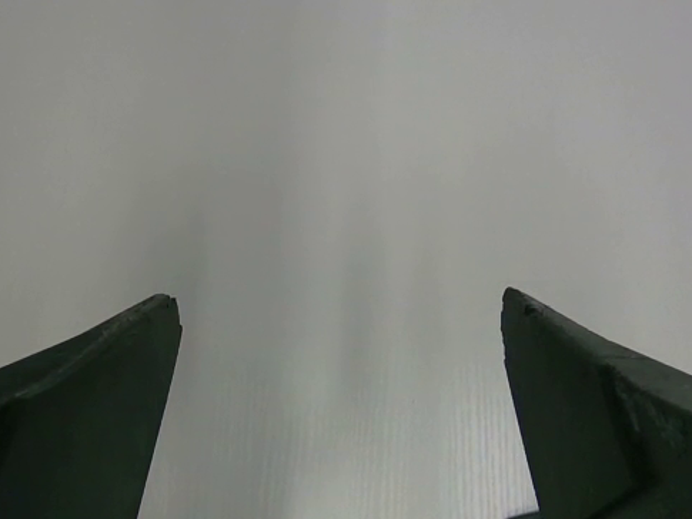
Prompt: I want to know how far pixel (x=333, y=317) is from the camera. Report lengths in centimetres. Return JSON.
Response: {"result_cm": 35.0}

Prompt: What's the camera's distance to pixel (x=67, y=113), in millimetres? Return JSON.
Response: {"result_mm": 355}

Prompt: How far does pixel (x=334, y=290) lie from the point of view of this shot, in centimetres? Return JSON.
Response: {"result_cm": 35.4}

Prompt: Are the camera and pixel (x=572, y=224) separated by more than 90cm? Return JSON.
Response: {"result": false}

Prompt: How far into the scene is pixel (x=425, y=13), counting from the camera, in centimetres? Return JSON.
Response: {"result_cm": 41.4}

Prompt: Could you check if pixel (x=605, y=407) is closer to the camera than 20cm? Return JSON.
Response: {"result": true}

